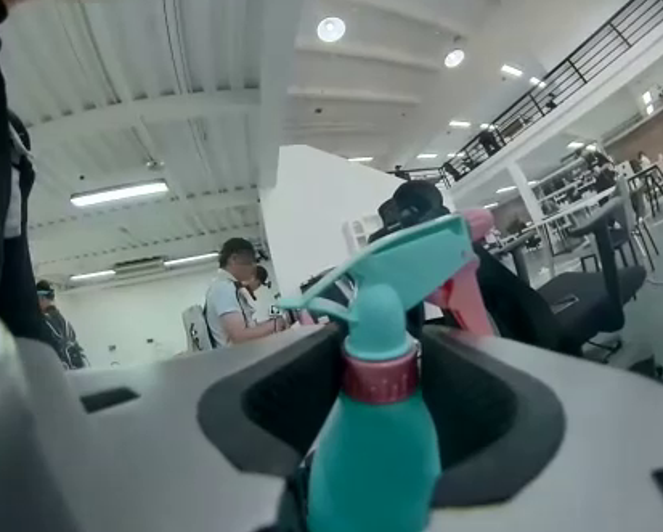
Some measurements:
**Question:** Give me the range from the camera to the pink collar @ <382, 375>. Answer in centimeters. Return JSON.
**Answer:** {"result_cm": 8.7}

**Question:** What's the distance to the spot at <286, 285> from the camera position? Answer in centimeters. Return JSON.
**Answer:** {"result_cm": 339.4}

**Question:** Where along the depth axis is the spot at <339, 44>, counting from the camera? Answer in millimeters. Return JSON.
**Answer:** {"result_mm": 3853}

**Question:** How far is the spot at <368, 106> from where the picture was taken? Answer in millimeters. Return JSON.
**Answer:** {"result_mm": 5676}

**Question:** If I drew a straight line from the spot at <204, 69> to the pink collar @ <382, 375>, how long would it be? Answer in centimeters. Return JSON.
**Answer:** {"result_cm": 226.0}

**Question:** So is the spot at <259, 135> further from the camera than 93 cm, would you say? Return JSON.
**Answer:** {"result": true}

